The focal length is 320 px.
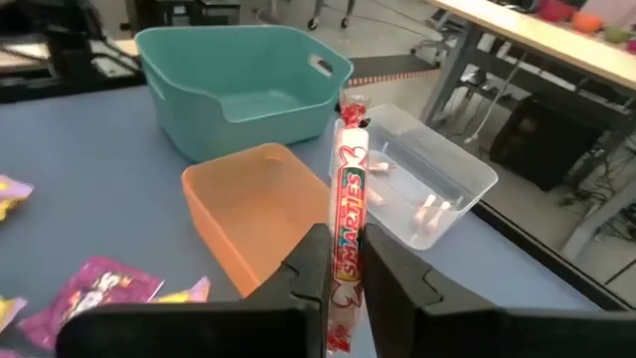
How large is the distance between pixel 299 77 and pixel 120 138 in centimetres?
30.2

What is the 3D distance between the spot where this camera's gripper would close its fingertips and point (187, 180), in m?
0.257

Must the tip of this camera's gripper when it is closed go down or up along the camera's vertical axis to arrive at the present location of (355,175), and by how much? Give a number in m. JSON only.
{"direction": "up", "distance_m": 0.020}

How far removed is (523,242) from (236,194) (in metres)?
0.394

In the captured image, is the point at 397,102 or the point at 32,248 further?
the point at 397,102

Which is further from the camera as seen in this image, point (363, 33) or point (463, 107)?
point (363, 33)

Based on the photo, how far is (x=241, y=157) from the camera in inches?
14.35

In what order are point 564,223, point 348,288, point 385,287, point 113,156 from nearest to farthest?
point 385,287, point 348,288, point 113,156, point 564,223

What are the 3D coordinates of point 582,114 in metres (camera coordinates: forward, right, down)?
(2.035, 1.674, -0.418)

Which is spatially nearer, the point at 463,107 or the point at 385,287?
the point at 385,287

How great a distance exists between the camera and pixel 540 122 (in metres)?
2.144

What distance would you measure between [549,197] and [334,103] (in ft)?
7.573

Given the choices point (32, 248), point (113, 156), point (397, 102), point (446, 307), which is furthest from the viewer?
point (397, 102)

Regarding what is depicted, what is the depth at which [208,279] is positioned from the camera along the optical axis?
31.4 cm

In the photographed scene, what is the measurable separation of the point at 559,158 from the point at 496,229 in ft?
7.022

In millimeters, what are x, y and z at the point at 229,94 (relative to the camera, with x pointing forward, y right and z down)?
(549, -155, -146)

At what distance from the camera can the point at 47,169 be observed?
36.5 cm

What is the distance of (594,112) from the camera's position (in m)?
2.047

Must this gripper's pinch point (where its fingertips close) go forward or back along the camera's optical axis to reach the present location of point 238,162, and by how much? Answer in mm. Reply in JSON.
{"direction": "forward", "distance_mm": 254}

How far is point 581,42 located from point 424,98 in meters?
1.296

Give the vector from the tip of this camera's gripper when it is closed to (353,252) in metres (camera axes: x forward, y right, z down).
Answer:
(-0.009, 0.000, 0.004)

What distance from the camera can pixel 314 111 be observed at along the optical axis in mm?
471

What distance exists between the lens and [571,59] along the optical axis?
4.713ft

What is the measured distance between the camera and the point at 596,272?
1705 mm

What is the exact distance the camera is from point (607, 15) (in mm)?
2345

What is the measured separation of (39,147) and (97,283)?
22.0 cm

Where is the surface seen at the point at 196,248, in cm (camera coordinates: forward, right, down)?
(33.6, -12.9, 7.1)
